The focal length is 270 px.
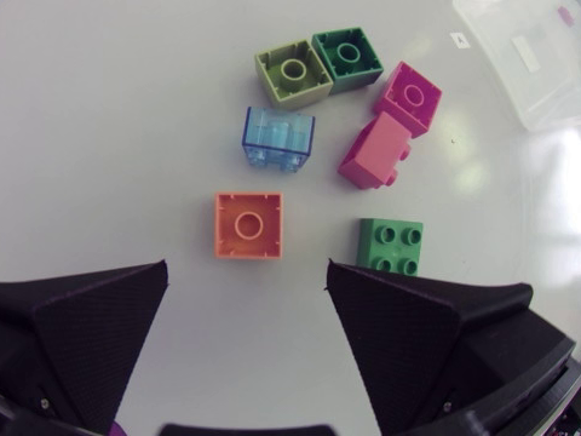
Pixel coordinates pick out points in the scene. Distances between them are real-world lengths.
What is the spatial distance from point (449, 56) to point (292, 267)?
19.4 centimetres

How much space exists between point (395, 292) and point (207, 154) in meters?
0.121

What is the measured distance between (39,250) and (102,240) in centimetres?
6.5

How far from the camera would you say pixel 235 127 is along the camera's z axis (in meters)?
0.147

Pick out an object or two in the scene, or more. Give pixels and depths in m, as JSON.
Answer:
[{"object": "square single-stud orange brick", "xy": [248, 227], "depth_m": 0.129}]

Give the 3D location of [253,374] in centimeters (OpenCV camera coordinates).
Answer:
(-1.9, 9.8, 15.0)

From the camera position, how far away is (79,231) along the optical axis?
0.456ft

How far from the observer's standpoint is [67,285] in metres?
0.049

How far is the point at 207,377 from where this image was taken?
0.148m

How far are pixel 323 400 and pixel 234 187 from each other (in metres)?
0.150

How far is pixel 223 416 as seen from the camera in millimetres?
149

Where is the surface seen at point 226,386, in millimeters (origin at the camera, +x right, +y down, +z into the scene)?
(-36, 109, 149)

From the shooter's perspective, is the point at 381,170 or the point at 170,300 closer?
the point at 381,170

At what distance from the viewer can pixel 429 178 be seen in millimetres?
157

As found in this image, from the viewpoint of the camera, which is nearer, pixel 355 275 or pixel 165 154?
pixel 355 275

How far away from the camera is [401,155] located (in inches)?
5.08

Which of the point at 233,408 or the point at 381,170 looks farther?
the point at 233,408

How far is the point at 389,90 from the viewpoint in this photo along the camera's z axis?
0.131 metres
